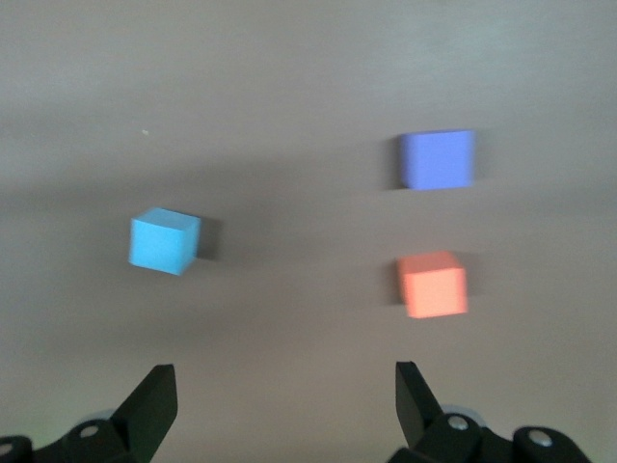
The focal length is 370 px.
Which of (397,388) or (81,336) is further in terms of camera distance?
(81,336)

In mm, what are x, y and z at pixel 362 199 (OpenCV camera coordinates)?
(67, -44, 482)

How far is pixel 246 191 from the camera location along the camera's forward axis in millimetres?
488

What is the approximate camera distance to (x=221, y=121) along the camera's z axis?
46.2 centimetres

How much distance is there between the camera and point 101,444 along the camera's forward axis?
0.319ft

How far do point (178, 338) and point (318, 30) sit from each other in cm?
46.7

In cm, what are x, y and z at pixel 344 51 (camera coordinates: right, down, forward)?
(3.9, -21.0, 42.9)

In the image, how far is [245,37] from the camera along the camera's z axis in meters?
0.431

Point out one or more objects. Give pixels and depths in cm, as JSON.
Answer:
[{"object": "orange block", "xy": [434, 285], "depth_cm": 44.9}, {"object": "purple block", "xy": [439, 159], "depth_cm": 40.2}, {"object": "sky-blue block", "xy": [165, 242], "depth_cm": 45.1}]

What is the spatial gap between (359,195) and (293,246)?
112 millimetres

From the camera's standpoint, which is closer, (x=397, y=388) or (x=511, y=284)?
(x=397, y=388)

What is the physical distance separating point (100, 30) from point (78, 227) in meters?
0.256

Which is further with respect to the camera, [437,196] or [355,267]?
[355,267]

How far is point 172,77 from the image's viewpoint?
0.449 metres

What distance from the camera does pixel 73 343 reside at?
58.0cm

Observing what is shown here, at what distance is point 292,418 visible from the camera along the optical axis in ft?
1.972

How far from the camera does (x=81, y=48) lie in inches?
17.47

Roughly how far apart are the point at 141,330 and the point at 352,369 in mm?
327
